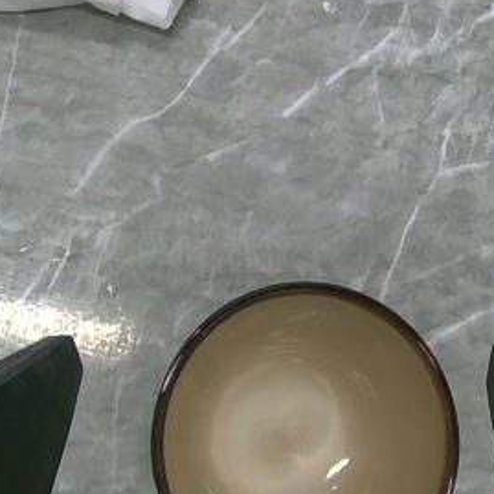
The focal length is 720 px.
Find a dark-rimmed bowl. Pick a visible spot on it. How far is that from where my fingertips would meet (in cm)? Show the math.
Where the fingertips would meet: pixel (281, 358), depth ≈ 14.9 cm
Dark-rimmed bowl: pixel (307, 443), depth ≈ 30.9 cm
Forward = object depth - fingertip depth = 30.9 - 14.9 = 16.0 cm
Right of the fingertips ≈ 0.5 cm
Down from the fingertips ≈ 5.5 cm
Total distance = √(forward² + right² + down²) = √(16.0² + 0.5² + 5.5²) = 16.9 cm
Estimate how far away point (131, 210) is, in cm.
31.2
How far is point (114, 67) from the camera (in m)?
0.323
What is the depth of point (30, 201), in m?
0.300
